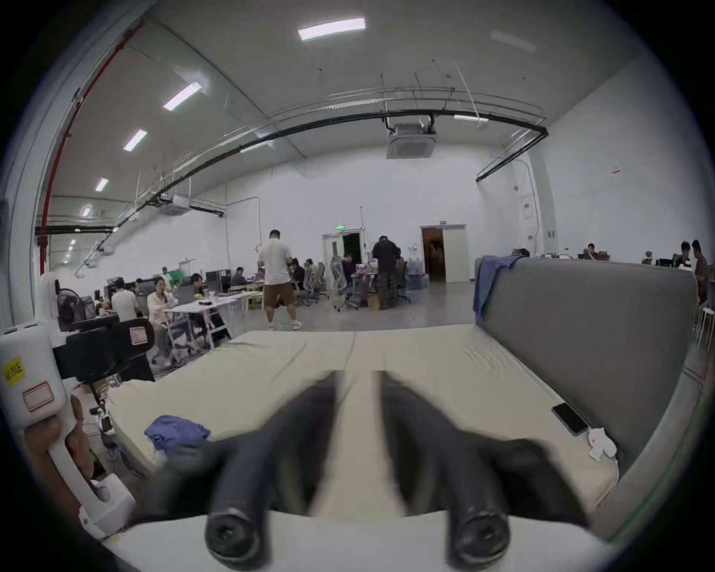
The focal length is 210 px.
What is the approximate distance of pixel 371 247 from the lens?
23.887 feet

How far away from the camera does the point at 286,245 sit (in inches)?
129.01

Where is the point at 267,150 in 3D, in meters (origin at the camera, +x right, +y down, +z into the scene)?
(-3.177, -4.790, 6.059)

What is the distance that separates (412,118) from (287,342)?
6318mm

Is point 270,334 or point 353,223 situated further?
point 353,223

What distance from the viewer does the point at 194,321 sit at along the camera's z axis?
2472mm

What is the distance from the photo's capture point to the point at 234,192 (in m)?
7.755

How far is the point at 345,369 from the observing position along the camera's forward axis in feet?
3.414

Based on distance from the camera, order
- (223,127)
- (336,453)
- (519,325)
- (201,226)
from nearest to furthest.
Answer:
(336,453) → (519,325) → (223,127) → (201,226)

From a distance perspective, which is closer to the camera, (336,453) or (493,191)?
(336,453)

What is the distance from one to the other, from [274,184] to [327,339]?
26.558 ft

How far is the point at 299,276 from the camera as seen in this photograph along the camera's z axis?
537.9cm

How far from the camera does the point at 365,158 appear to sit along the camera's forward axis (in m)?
6.873

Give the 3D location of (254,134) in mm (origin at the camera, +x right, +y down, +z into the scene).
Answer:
(-3053, -4483, 4746)

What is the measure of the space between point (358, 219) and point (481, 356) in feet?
22.525

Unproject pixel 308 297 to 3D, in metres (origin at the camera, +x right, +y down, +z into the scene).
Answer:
(-1.301, 0.303, 5.480)

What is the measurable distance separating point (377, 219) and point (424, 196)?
1.888m

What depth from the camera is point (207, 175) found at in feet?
21.329

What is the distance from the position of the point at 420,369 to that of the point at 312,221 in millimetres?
7341

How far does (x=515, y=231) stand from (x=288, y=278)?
797.8 cm

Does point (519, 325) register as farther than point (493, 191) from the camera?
No

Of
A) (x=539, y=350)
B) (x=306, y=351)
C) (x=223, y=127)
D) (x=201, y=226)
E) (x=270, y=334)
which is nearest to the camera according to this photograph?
(x=539, y=350)

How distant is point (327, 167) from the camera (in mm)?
7109
